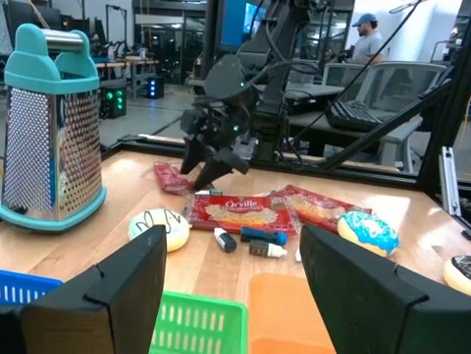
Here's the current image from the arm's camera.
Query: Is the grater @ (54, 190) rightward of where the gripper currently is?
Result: No
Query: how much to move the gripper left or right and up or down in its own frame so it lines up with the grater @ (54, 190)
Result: Left 8 in and down 4 in
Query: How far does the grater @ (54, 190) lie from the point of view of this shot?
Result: 16 in
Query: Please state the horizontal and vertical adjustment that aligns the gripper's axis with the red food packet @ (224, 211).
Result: Right 1 in and down 7 in
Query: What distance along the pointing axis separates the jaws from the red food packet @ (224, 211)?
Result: 14 in
